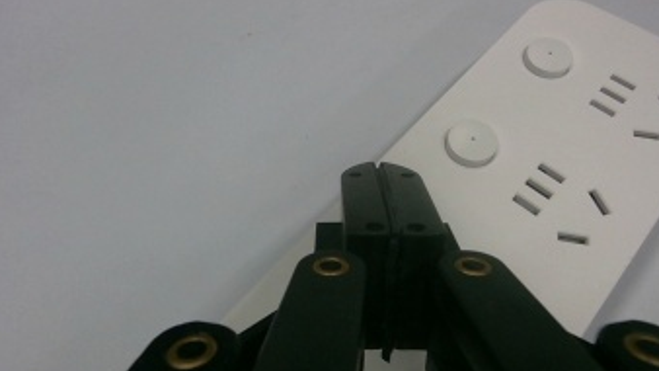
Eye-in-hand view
Input: Does the left half of the photo contain more or less of the power strip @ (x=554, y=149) than the right half?
Output: less
Input: To approach the power strip, should a gripper at the image's centre head left or right in the picture?
Output: right
